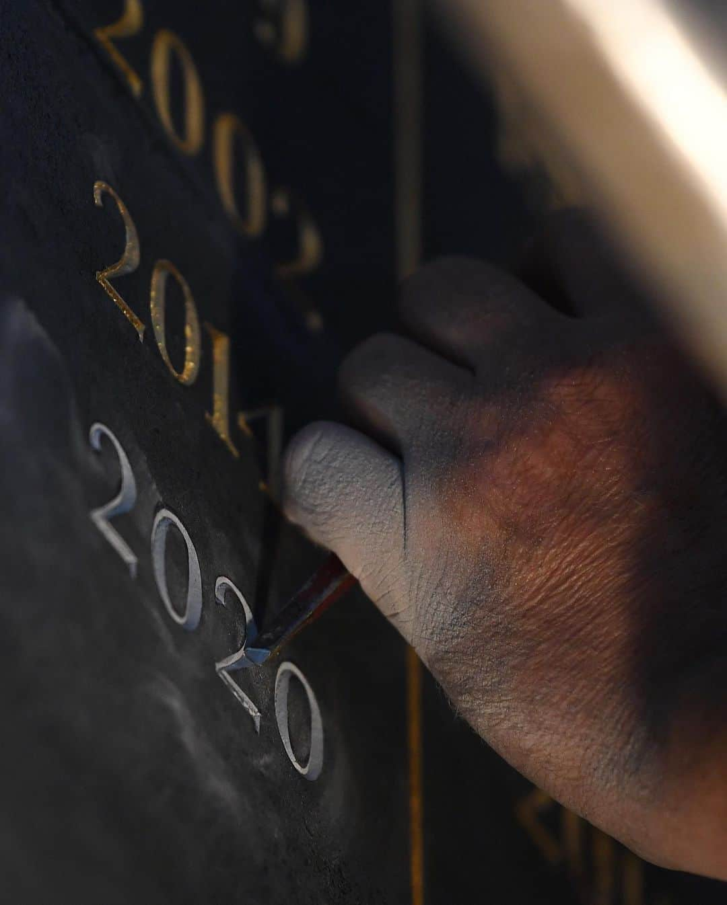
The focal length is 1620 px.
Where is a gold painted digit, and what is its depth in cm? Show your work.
Position in the image: (124, 259)
Opposite edges: (106, 183), (141, 339)
Apparent size = √((141 - 106)² + (339 - 183)²) = 160 px
Physical size ≈ 3.8 cm
Depth = focal length × physical size / apparent size = 1620 × 3.8 / 160 = 38.5 cm
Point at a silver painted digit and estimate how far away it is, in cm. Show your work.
Position in the image: (118, 501)
Opposite edges: (104, 424), (132, 577)
Apparent size = √((132 - 104)² + (577 - 424)²) = 156 px
Physical size ≈ 3.4 cm
Depth = focal length × physical size / apparent size = 1620 × 3.4 / 156 = 35.3 cm
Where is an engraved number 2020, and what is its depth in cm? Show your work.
Position in the image: (195, 603)
Opposite edges: (89, 431), (320, 771)
Apparent size = √((320 - 89)² + (771 - 431)²) = 411 px
Physical size ≈ 9.3 cm
Depth = focal length × physical size / apparent size = 1620 × 9.3 / 411 = 36.7 cm
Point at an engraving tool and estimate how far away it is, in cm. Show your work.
Position in the image: (301, 610)
Opposite edges: (241, 665), (344, 567)
Apparent size = √((344 - 241)² + (665 - 567)²) = 142 px
Physical size ≈ 3.5 cm
Depth = focal length × physical size / apparent size = 1620 × 3.5 / 142 = 39.9 cm
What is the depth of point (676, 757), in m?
0.362
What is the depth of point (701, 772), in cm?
35.6
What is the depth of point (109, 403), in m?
0.358
